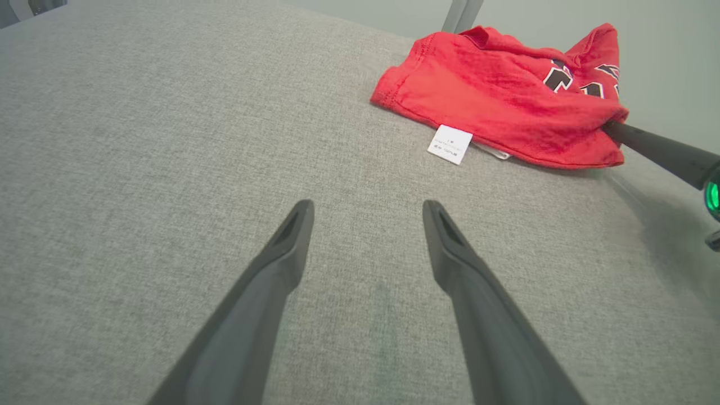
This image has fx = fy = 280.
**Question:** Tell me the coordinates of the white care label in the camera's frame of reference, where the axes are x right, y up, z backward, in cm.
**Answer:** (7.0, 4.1, -20.7)

